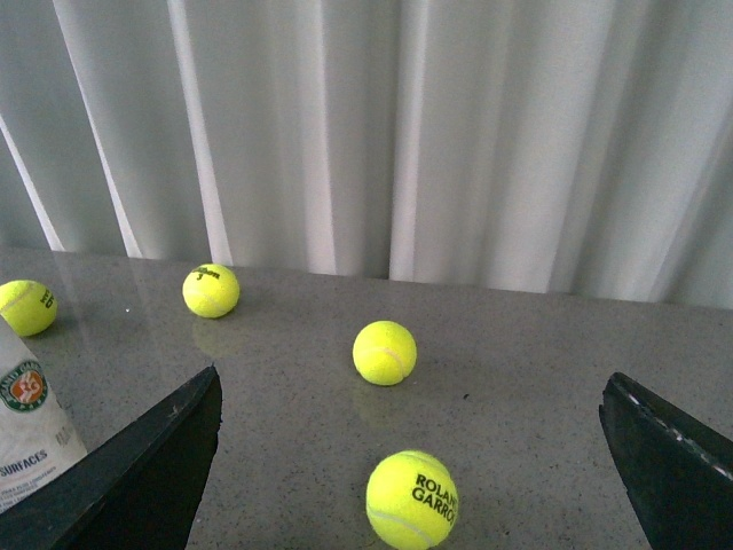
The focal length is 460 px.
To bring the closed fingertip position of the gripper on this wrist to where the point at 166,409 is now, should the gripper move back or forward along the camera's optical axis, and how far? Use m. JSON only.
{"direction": "back", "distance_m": 0.018}

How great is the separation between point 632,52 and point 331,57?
1.136 feet

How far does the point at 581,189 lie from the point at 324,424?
1.470 ft

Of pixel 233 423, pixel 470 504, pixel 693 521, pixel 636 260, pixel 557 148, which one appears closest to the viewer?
pixel 693 521

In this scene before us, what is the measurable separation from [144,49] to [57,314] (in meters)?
0.362

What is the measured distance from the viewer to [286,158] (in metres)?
0.643

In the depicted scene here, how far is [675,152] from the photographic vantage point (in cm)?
55.2

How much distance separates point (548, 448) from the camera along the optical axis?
42.5 cm

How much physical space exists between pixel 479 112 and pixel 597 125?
0.146m

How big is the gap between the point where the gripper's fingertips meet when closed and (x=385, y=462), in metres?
0.262

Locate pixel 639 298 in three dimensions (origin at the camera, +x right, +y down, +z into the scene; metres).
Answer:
(0.396, 0.026, 0.657)

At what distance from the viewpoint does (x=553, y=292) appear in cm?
68.8

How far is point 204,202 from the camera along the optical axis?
0.653m

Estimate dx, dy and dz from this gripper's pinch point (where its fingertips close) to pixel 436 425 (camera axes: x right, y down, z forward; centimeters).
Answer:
(6.1, 12.0, 34.6)

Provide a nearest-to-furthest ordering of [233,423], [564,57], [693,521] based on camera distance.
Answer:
[693,521], [233,423], [564,57]

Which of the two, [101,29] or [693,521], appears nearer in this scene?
[693,521]

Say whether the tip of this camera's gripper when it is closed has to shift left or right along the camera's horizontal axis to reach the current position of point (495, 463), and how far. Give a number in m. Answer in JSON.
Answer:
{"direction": "right", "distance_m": 0.107}

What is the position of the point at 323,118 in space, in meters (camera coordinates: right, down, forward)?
(-0.054, -0.200, 0.563)

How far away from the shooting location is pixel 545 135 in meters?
0.561

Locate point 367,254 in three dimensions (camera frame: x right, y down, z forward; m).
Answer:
(0.000, -0.040, 0.706)

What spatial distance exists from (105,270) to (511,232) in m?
0.606

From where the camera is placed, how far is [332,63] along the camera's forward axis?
1.735 feet

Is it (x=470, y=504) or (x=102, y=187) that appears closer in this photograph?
(x=470, y=504)

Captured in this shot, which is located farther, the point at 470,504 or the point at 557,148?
the point at 557,148

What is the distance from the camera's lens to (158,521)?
0.250 feet

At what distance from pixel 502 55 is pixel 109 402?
579 millimetres

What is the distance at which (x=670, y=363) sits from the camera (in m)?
0.536
